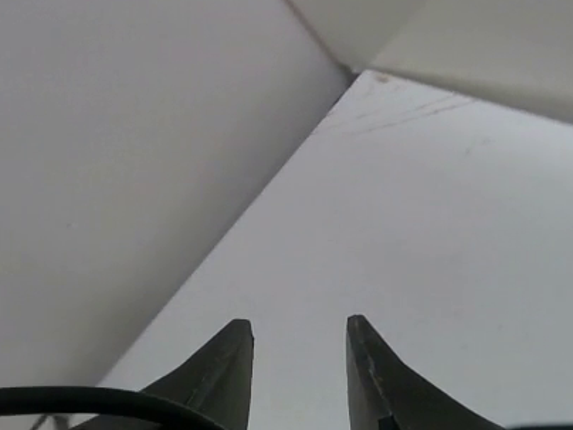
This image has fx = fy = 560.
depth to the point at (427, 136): 66.0 centimeters.
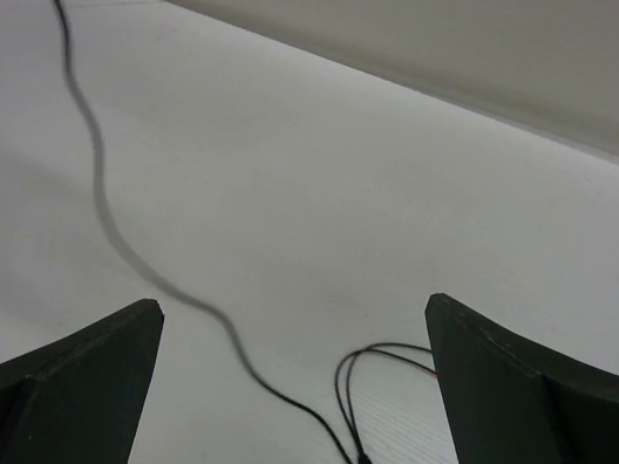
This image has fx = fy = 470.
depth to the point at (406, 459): 35.1 centimeters.
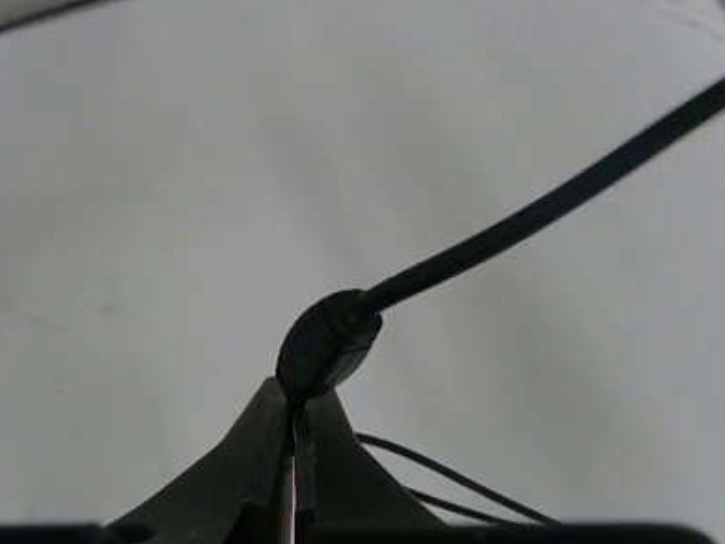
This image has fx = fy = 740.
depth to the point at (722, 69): 58.8 centimeters.
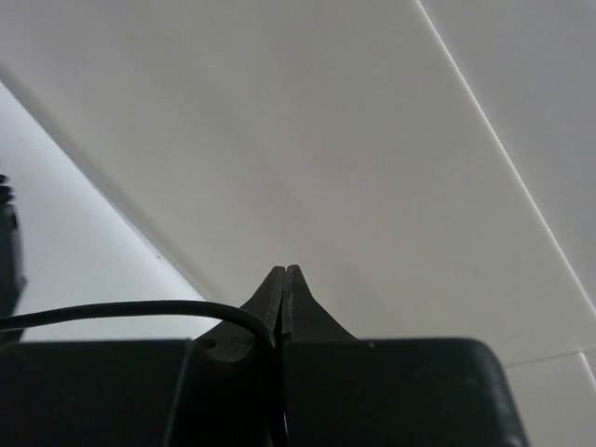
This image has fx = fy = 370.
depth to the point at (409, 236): 51.4 centimeters.
